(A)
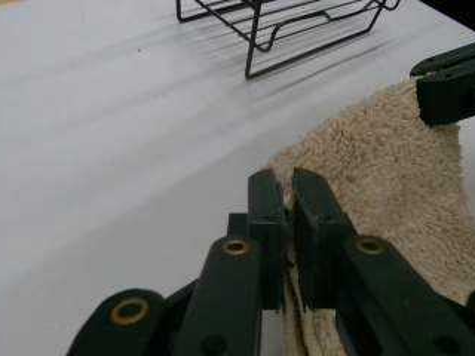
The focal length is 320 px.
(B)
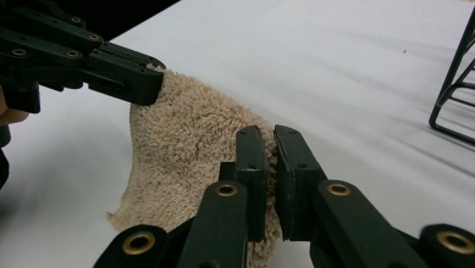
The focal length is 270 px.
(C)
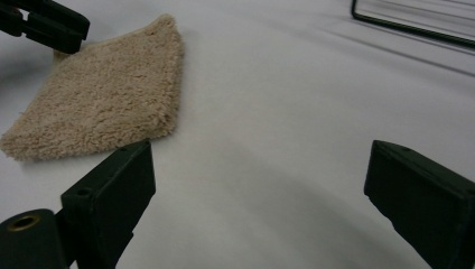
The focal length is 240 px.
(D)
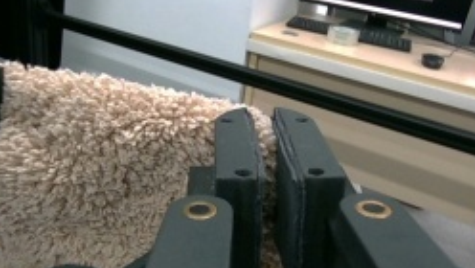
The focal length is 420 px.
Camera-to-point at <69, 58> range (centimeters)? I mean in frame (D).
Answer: 179.7 cm from the camera.
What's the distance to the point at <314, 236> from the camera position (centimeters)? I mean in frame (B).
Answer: About 7.6 cm.
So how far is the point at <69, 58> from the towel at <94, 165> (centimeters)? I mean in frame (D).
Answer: roughly 185.1 cm
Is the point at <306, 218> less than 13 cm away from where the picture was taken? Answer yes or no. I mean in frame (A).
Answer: yes
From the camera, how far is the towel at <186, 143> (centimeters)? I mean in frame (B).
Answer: Roughly 14.6 cm from the viewpoint.
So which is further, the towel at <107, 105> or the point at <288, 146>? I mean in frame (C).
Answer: The towel at <107, 105> is more distant.
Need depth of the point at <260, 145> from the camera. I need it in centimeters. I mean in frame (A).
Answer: It's about 24.2 cm away.
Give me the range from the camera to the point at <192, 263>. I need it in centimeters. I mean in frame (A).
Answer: The camera is 18.1 cm from the point at <192, 263>.
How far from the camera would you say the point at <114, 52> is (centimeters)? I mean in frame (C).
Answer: Its depth is about 22.4 cm.
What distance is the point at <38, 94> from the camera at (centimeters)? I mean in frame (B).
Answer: Its depth is about 15.8 cm.
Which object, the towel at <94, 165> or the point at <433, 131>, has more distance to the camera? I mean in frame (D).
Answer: the point at <433, 131>
